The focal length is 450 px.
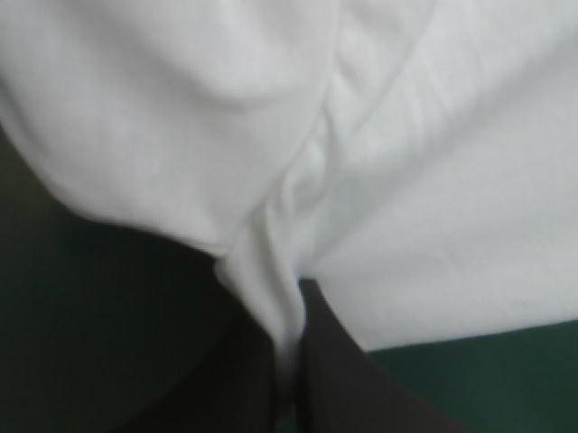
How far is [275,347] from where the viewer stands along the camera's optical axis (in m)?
0.092

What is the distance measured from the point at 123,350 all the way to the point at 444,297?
84mm

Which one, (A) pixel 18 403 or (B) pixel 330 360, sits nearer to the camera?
(B) pixel 330 360

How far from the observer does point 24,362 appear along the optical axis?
0.362ft

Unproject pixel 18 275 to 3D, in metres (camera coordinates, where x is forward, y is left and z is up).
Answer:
(0.102, 0.060, -0.018)

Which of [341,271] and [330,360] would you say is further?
[341,271]

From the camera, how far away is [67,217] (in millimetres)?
98

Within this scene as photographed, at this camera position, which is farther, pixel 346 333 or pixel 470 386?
pixel 470 386

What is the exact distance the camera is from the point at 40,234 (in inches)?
3.89

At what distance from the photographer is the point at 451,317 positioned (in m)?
0.122

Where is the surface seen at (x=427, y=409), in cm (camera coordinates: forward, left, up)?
(6.4, -2.0, -3.1)

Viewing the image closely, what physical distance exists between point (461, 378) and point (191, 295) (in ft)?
0.263

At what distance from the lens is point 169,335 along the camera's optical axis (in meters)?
0.111

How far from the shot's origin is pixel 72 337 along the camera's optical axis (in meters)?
0.109

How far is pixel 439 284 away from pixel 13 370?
0.110 metres

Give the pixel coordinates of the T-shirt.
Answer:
(406, 179)

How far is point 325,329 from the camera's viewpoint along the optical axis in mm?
89

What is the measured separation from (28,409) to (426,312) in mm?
107
